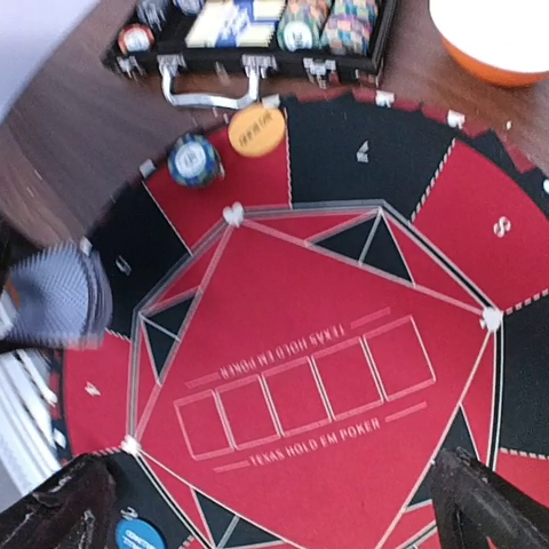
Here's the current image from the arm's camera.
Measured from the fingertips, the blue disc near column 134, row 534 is 10.4 in away.
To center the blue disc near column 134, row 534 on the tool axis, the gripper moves 4.4 in left and 8.7 in down.
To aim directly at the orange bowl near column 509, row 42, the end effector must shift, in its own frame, up.
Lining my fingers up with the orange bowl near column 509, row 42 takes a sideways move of 7.6 in right.
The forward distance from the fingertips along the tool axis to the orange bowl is 8.6 in.
